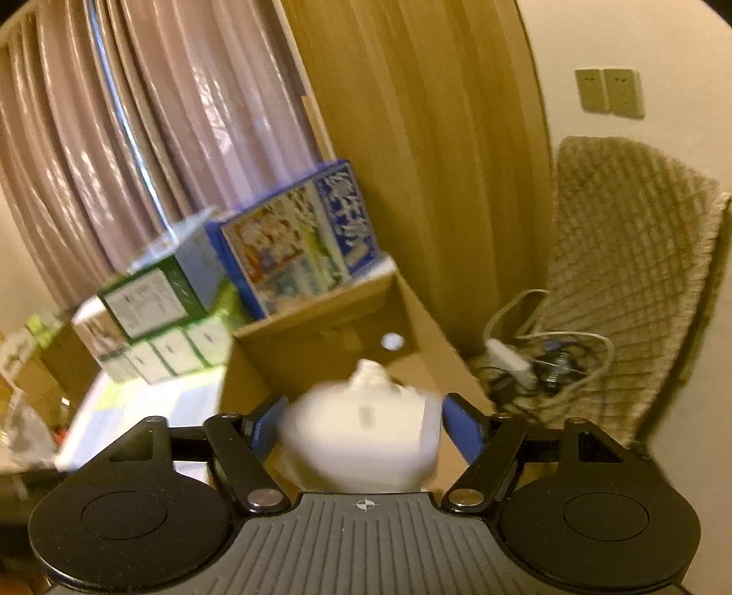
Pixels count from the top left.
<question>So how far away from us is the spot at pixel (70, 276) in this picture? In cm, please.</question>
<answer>144.7</answer>
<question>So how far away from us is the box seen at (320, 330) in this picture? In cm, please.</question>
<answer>41.2</answer>
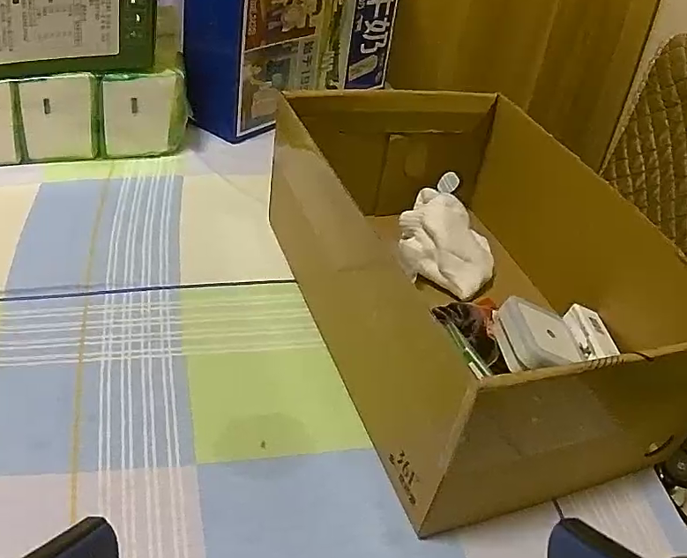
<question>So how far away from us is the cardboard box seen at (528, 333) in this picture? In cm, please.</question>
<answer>44.9</answer>
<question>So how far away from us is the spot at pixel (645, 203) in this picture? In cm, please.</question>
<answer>95.5</answer>
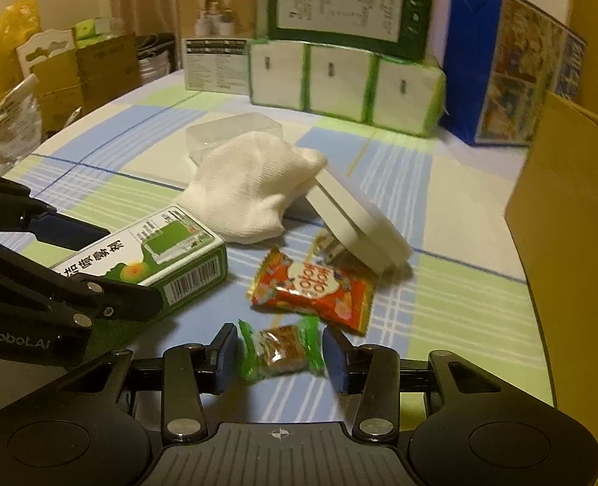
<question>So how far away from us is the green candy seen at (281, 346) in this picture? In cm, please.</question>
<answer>15.4</answer>
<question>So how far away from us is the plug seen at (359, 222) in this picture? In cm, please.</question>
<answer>17.0</answer>
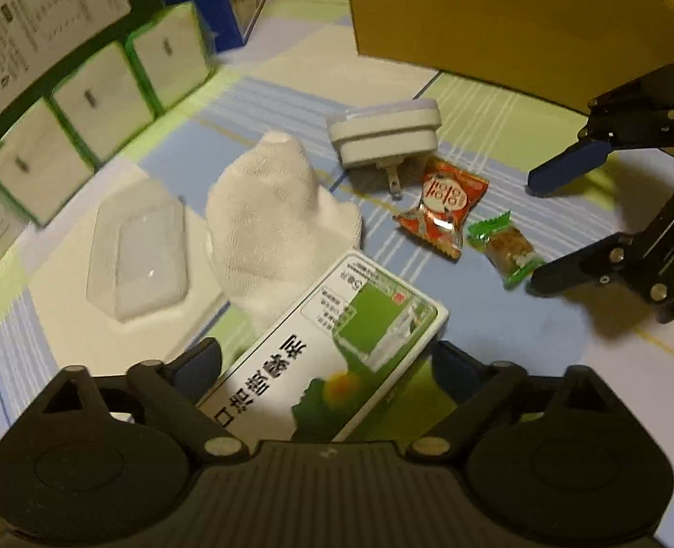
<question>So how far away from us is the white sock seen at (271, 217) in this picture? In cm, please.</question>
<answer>16.5</answer>
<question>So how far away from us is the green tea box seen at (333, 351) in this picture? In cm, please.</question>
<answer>13.9</answer>
